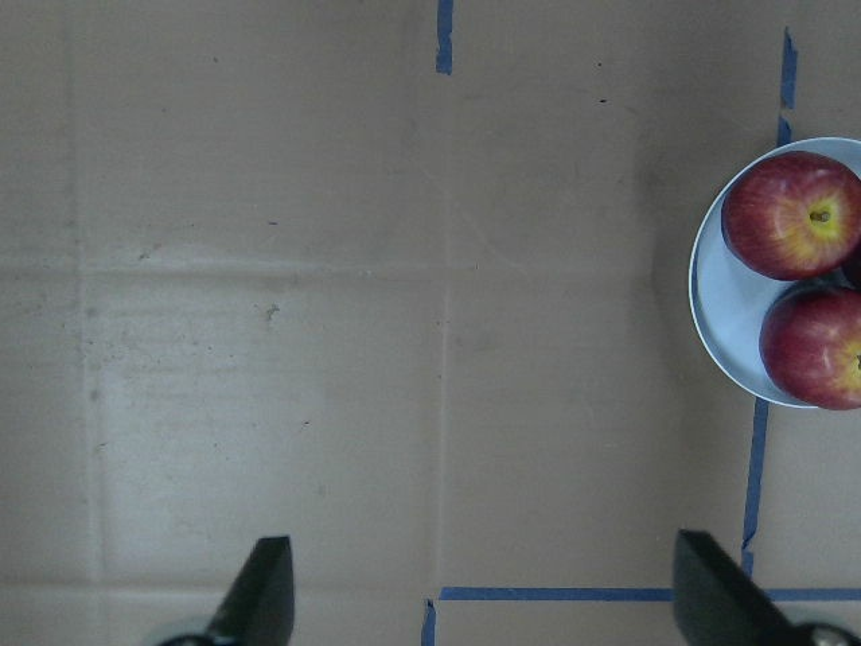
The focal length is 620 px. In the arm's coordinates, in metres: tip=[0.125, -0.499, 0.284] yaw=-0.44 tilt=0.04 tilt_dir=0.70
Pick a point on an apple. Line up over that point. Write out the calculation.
Apple: at (790, 214)
Where the gripper would land: (446, 381)
Offset right in the picture ≈ 0.202 m
Offset up in the picture ≈ 0.105 m
Picture right, in the arm's axes = (cos(yaw), sin(yaw)) = (cos(-0.44), sin(-0.44)) = (0.905, -0.426)
Picture up, in the arm's axes = (-sin(yaw), cos(yaw)) = (0.426, 0.905)
Move = offset right × picture right + offset up × picture up = 0.202 × (0.905, -0.426) + 0.105 × (0.426, 0.905) = (0.228, 0.009) m
Goal = tip + move = (0.125, -0.499) + (0.228, 0.009) = (0.353, -0.490) m
Length of the move = √(0.228² + 0.009²) = 0.228 m
Lined up to begin with (within 0.02 m)? 0.228 ≥ 0.02, so no
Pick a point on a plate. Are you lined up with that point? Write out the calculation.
Plate: at (731, 296)
Where the gripper would land: (446, 381)
Offset right in the picture ≈ 0.200 m
Offset up in the picture ≈ 0.057 m
Picture right, in the arm's axes = (cos(yaw), sin(yaw)) = (cos(-0.44), sin(-0.44)) = (0.905, -0.426)
Picture up, in the arm's axes = (-sin(yaw), cos(yaw)) = (0.426, 0.905)
Move = offset right × picture right + offset up × picture up = 0.200 × (0.905, -0.426) + 0.057 × (0.426, 0.905) = (0.205, -0.034) m
Goal = tip + move = (0.125, -0.499) + (0.205, -0.034) = (0.330, -0.533) m
Length of the move = √(0.205² + (-0.034)²) = 0.208 m
Lined up (within 0.02 m)? 0.208 ≥ 0.02, so no
